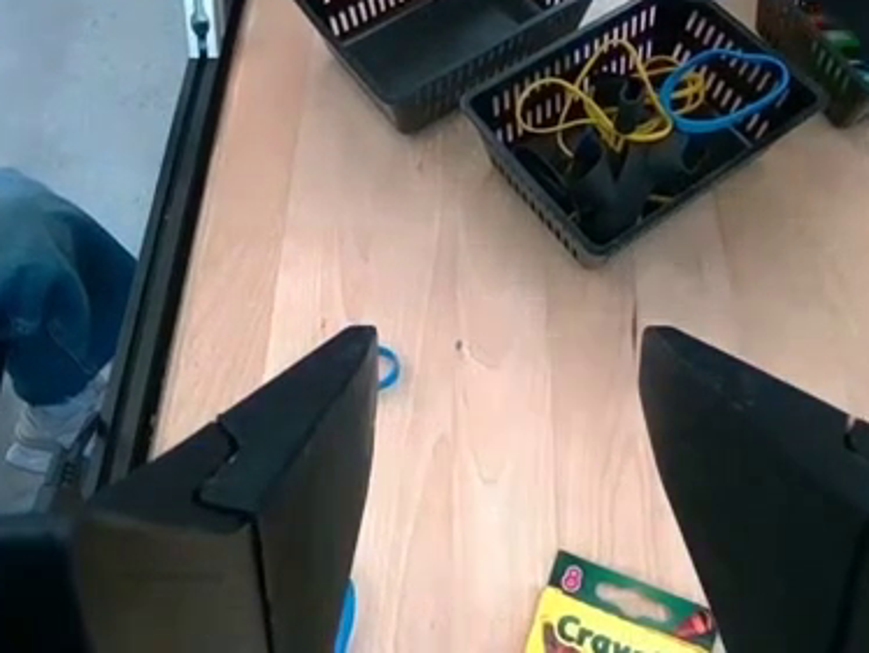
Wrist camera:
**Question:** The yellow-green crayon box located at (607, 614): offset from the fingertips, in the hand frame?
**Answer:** It's 55 mm right, 201 mm down and 139 mm forward.

